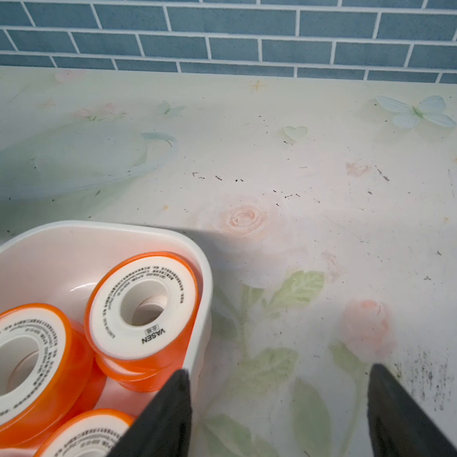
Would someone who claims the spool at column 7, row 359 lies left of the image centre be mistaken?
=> no
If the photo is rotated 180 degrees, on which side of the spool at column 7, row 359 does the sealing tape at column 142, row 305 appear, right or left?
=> left
